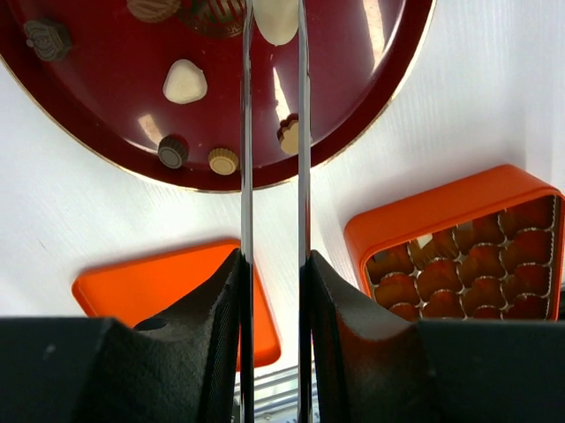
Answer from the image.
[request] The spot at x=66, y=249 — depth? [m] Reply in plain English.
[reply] The scene depth at the spot at x=66, y=249 is 0.334 m.
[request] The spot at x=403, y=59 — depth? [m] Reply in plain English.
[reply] The scene depth at the spot at x=403, y=59 is 0.257 m.
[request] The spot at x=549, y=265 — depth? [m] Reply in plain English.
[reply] The scene depth at the spot at x=549, y=265 is 0.330 m.
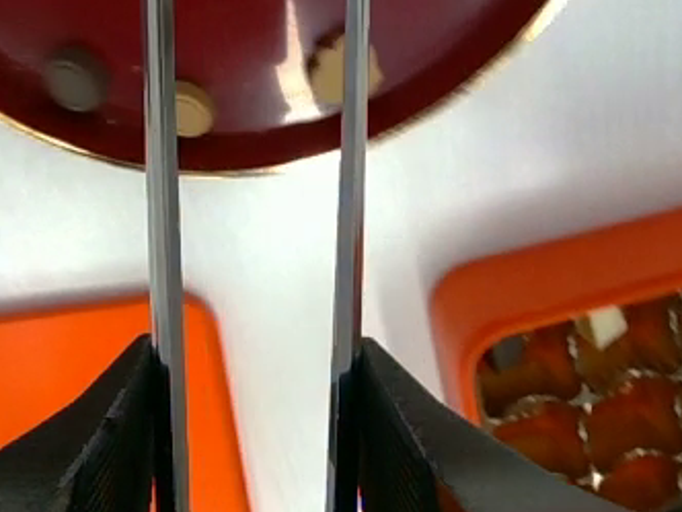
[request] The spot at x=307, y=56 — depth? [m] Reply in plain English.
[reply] The scene depth at the spot at x=307, y=56 is 0.315 m.
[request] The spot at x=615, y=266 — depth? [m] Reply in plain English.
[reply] The scene depth at the spot at x=615, y=266 is 0.334 m.
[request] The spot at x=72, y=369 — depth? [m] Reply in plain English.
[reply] The scene depth at the spot at x=72, y=369 is 0.360 m.
